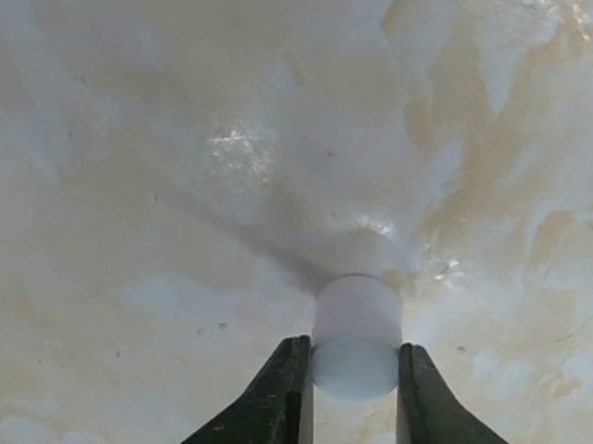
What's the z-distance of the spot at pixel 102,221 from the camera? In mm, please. About 158 millimeters
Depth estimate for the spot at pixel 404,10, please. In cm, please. About 12.9 centimeters
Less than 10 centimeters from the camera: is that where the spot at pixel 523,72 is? No
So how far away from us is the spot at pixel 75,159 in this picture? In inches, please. About 5.9 inches
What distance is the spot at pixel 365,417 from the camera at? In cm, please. About 17.9 centimeters
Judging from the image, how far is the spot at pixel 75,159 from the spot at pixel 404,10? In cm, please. About 7.3 centimeters
